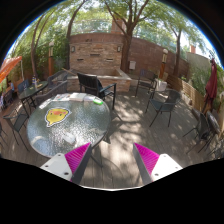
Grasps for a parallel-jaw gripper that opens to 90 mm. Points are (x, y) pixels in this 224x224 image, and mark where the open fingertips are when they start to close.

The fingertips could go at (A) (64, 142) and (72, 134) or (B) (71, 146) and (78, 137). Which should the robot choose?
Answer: A

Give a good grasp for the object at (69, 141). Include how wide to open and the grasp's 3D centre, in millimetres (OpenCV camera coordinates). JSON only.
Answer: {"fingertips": [[67, 143], [72, 134]], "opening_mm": 79, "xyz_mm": [-258, 165, 470]}

